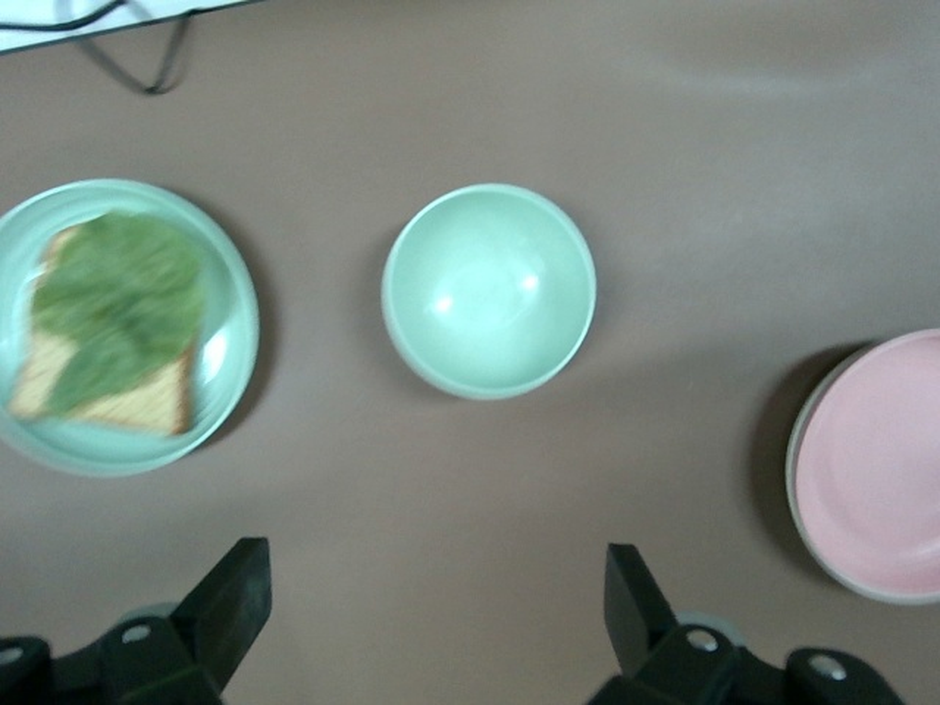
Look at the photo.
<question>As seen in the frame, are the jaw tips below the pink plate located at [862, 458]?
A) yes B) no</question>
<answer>A) yes</answer>
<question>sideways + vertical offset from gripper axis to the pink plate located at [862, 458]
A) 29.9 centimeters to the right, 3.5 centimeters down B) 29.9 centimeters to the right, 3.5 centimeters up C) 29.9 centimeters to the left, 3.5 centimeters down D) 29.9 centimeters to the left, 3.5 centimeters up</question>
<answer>A) 29.9 centimeters to the right, 3.5 centimeters down</answer>
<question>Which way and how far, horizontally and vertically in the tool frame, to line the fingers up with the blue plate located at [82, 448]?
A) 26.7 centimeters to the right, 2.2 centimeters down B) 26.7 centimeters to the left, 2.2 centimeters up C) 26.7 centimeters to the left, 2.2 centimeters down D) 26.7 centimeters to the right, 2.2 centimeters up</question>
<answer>C) 26.7 centimeters to the left, 2.2 centimeters down</answer>
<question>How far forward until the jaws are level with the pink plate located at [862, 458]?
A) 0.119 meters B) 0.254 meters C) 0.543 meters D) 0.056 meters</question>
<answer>B) 0.254 meters</answer>
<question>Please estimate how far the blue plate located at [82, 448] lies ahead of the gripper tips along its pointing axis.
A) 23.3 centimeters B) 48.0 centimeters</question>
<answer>A) 23.3 centimeters</answer>
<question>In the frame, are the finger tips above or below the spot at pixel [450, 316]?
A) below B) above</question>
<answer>A) below</answer>
